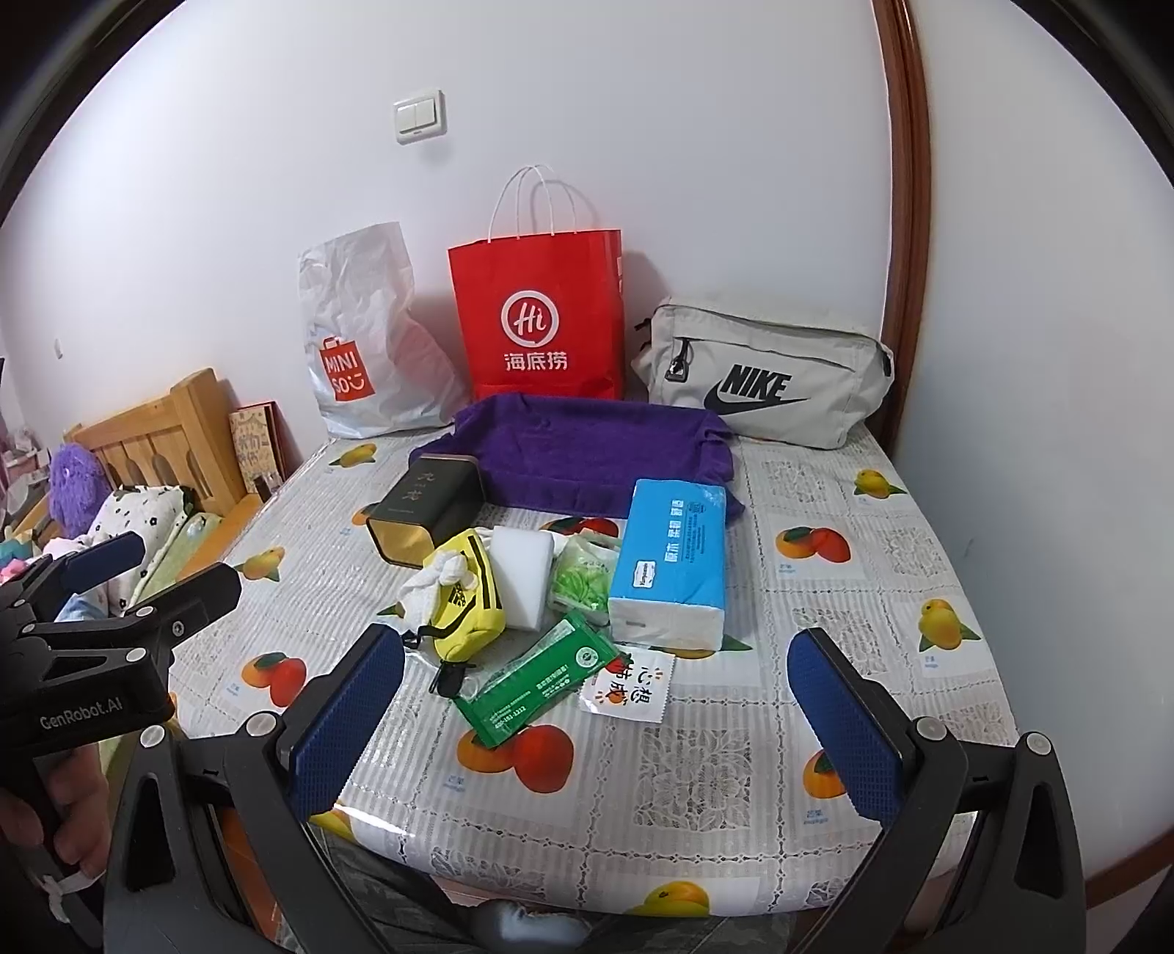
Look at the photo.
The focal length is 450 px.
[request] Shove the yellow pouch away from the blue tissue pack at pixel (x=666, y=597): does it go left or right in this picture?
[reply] left
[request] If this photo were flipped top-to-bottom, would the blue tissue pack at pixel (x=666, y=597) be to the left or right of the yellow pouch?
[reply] right
